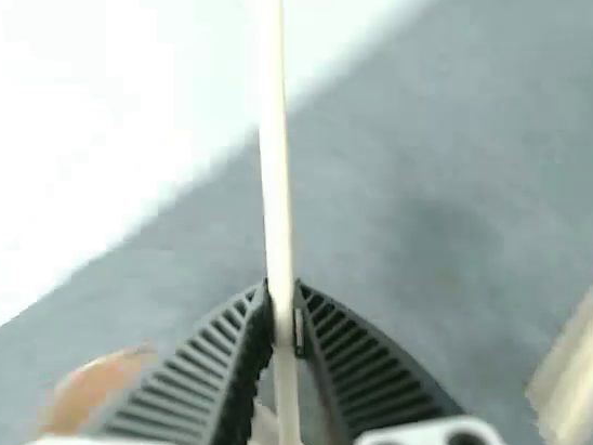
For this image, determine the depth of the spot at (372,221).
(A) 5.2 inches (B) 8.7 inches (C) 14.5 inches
C
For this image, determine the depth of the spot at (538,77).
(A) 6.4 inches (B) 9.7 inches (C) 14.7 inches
C
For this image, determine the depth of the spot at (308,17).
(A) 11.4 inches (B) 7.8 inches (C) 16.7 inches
C
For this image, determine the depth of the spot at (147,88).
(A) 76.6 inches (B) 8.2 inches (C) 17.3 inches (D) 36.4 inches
C
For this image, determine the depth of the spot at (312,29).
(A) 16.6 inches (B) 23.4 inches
A
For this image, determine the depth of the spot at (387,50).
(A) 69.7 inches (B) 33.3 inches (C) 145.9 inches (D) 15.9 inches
D
